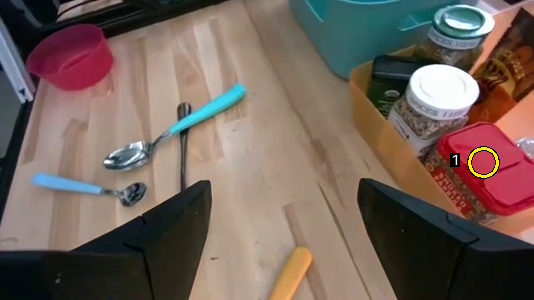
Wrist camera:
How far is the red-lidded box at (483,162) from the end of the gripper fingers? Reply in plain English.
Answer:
Around 0.161 metres, I'd say.
